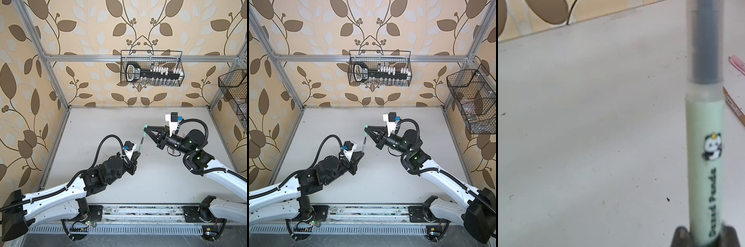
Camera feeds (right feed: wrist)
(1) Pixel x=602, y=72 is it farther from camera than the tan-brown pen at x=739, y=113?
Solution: Yes
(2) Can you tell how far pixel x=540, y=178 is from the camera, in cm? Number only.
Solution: 39.4
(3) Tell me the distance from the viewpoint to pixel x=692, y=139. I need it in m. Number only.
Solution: 0.080
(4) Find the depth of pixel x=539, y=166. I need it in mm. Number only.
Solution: 406
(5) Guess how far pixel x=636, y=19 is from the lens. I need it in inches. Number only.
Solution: 24.4
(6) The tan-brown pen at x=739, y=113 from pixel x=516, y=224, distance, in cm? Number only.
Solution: 32.6
